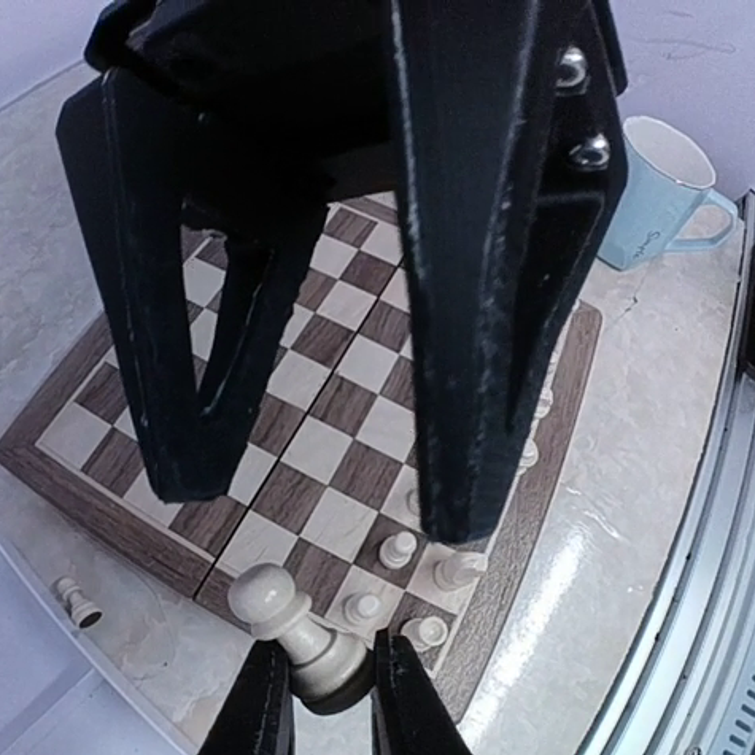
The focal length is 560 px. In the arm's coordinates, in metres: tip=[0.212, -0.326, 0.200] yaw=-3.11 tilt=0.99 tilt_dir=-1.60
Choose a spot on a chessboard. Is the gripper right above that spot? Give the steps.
Chessboard: pixel (323, 485)
Going straight down, the gripper lands at: (330, 659)
Gap right in the image ≈ 0.013 m
Gap up in the image ≈ 0.096 m
Image right, in the arm's axes = (cos(yaw), sin(yaw)) = (cos(-3.11), sin(-3.11)) = (-1.000, -0.032)
Image up, in the arm's axes = (-sin(yaw), cos(yaw)) = (0.032, -1.000)
Move = gap right × image right + gap up × image up = 0.013 × (-1.000, -0.032) + 0.096 × (0.032, -1.000) = (-0.010, -0.096) m
Goal = tip + move = (0.212, -0.326) + (-0.010, -0.096) = (0.202, -0.422) m
Length of the move = √((-0.010)² + (-0.096)²) = 0.097 m
Lined up (within 0.02 m)? 0.097 ≥ 0.02, so no
